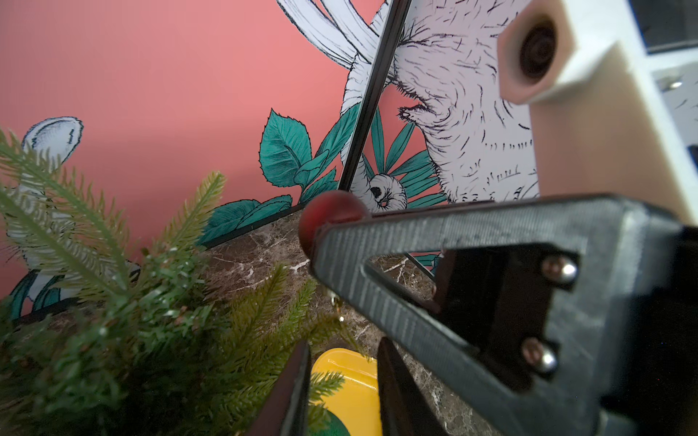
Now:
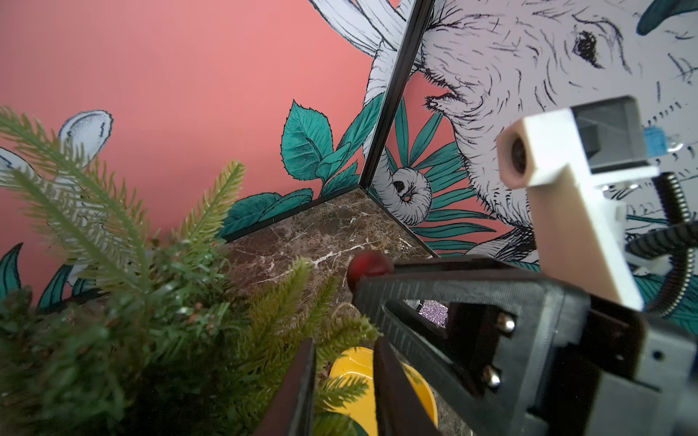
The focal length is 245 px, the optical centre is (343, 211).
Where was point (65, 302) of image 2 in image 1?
[28, 317]
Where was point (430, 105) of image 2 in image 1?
[403, 115]
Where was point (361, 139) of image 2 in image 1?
[339, 146]
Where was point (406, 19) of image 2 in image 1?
[379, 35]
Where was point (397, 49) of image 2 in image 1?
[371, 62]
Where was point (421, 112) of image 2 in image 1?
[395, 122]
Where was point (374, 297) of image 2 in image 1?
moved
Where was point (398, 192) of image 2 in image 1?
[375, 198]
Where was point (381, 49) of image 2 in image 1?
[357, 62]
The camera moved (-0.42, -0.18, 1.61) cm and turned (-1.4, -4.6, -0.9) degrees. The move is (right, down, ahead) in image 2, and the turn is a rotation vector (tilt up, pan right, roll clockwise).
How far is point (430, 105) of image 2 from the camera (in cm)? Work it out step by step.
In image 1: (403, 115)
Lens distortion: small
Corrected for the turn = (403, 115) rotated by (1.4, 4.6, 0.9) degrees = (427, 107)
Disparity in x = 427 - 430 = -3 px, too small to triangulate
Depth by eye ≈ 61.3 cm
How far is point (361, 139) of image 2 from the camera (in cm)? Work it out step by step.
In image 1: (339, 146)
Lens distortion: small
Corrected for the turn = (339, 146) rotated by (1.4, 4.6, 0.9) degrees = (360, 140)
Disparity in x = 360 - 361 = -1 px, too small to triangulate
Depth by eye ≈ 70.7 cm
